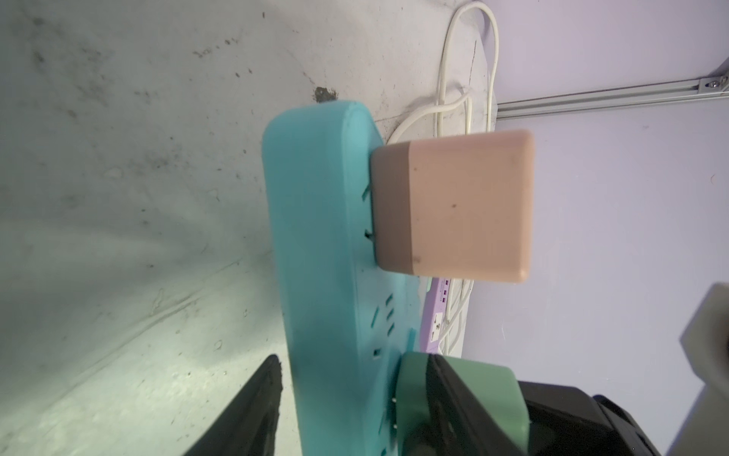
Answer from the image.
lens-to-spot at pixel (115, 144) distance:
9.0 centimeters.
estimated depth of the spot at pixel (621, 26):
42.3 centimeters.
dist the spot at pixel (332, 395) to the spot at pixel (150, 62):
13.0 centimeters.
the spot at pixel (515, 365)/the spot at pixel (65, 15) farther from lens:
The spot at pixel (515, 365).
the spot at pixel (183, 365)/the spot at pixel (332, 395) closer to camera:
The spot at pixel (332, 395).
